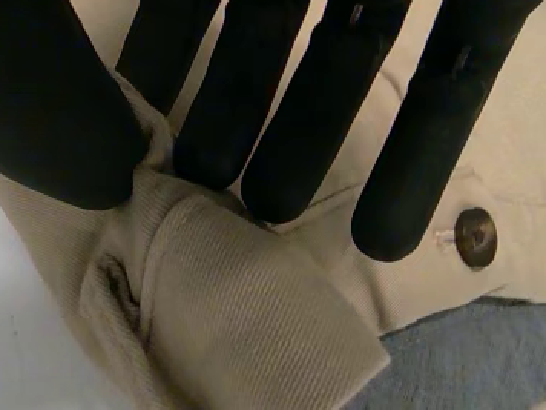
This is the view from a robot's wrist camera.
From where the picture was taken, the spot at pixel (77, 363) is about 5.1 inches away.
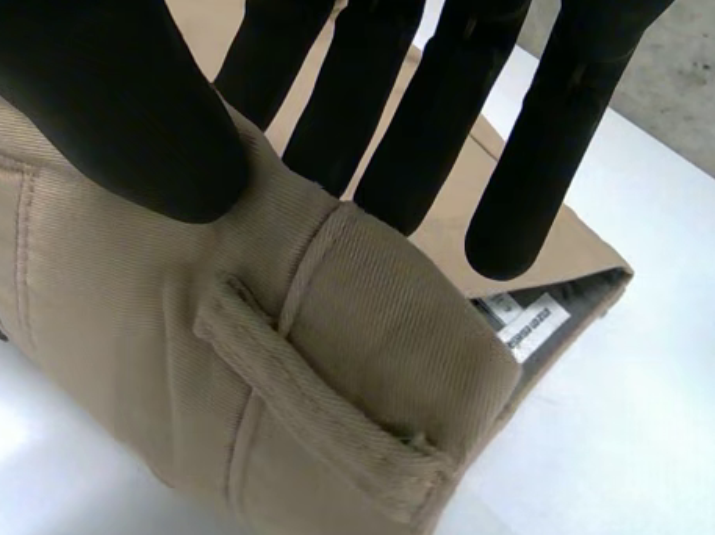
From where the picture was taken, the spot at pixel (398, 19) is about 5.1 inches away.
